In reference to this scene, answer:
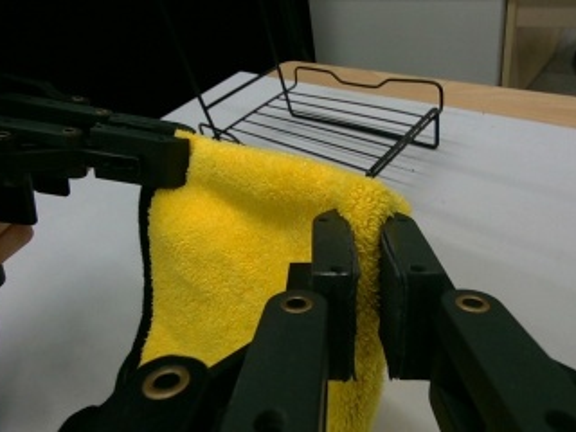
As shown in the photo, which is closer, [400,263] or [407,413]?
[400,263]

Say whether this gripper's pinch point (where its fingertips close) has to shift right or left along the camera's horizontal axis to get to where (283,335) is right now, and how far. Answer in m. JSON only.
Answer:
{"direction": "left", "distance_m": 0.020}

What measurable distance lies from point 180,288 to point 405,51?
1610 millimetres

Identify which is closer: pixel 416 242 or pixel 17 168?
pixel 416 242

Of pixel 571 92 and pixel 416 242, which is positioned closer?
pixel 416 242

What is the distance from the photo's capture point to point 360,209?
98 mm

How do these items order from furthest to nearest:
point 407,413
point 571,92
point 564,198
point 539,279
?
1. point 571,92
2. point 564,198
3. point 539,279
4. point 407,413

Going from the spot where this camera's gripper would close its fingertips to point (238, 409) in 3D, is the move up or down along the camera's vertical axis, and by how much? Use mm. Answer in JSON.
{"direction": "down", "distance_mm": 16}

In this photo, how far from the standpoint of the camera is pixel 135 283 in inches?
13.17

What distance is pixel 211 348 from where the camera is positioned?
168 millimetres

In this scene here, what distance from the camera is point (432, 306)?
0.073 metres

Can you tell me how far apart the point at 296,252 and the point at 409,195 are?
0.216 meters

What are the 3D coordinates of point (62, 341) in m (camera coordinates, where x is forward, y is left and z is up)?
(0.308, 0.168, -0.094)

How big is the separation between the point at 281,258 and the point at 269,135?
0.346m

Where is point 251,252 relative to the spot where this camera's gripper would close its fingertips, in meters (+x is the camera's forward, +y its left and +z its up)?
(0.045, 0.034, -0.008)

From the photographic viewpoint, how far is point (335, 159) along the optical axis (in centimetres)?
39.4

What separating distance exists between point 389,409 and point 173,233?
0.468ft

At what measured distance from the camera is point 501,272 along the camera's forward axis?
243 millimetres

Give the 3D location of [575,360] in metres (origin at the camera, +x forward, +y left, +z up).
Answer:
(0.192, -0.152, -0.077)

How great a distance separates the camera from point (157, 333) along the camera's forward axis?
185 mm

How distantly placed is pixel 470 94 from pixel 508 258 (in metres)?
0.268

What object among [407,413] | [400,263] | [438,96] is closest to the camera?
[400,263]

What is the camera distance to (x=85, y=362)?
0.937ft

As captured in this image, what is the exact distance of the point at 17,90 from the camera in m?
0.202

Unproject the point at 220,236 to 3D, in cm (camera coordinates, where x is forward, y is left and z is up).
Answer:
(16.8, 2.8, -0.9)

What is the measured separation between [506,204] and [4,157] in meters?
0.303

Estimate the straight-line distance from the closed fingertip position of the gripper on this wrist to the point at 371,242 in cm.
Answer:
1.6
